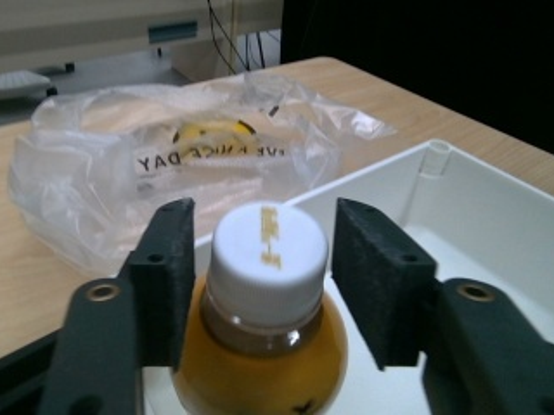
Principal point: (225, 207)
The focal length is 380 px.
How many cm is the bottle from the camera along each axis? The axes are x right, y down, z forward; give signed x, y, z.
(0.8, 3.2, 8.2)
